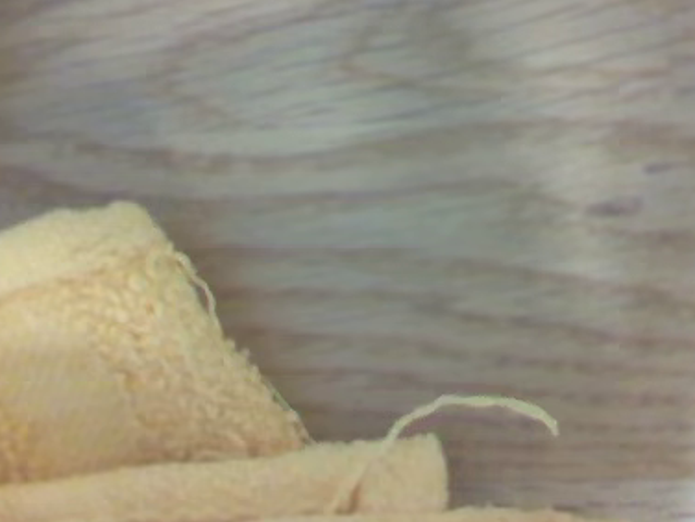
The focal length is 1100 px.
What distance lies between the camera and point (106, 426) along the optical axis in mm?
146

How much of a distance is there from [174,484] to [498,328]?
0.154 feet

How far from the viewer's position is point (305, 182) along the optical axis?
0.503ft

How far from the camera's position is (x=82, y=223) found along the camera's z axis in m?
0.147

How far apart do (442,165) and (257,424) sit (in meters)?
0.043

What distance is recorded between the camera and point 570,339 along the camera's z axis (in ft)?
0.487

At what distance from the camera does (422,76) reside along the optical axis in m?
0.150

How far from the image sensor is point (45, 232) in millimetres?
146

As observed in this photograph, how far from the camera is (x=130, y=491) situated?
13.8 cm

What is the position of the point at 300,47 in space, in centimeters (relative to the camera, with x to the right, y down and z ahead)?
(-0.6, -2.9, 15.2)

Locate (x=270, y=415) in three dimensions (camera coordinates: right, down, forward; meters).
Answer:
(-0.010, 0.020, 0.148)

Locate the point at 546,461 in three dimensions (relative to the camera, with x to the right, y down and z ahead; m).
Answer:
(0.027, 0.027, 0.150)

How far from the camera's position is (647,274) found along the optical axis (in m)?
0.146

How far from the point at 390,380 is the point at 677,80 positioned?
0.056 metres

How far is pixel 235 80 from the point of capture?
154 mm

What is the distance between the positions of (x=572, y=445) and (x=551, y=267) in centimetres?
2.4

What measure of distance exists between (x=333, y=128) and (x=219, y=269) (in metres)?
0.025

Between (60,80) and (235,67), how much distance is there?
2.5cm
